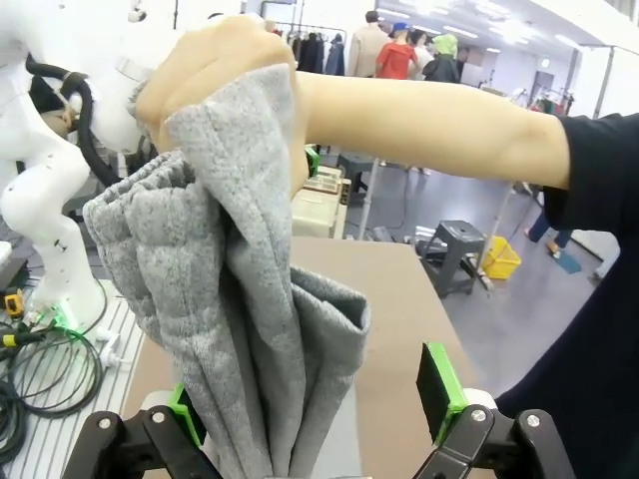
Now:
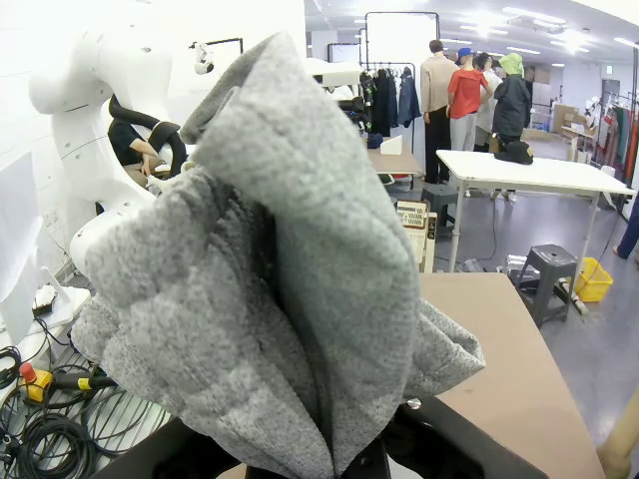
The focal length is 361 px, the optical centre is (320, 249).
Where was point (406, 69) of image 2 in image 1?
[338, 35]
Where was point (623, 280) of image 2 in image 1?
[531, 262]
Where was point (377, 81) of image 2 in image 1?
[307, 43]
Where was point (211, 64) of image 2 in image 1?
[144, 13]
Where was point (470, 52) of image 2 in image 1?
[405, 27]
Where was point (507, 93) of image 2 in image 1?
[436, 71]
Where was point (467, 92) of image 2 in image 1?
[396, 64]
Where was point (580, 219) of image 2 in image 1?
[493, 199]
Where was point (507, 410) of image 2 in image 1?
[406, 371]
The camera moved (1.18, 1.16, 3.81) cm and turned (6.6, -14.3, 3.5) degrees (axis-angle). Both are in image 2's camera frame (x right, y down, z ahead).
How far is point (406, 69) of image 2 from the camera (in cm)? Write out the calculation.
In image 1: (338, 35)
Lens distortion: too large to triangulate
Estimated depth ≈ 372.0 cm
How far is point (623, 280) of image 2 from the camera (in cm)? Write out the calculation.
In image 1: (531, 262)
Lens distortion: too large to triangulate
Estimated depth ≈ 215.9 cm
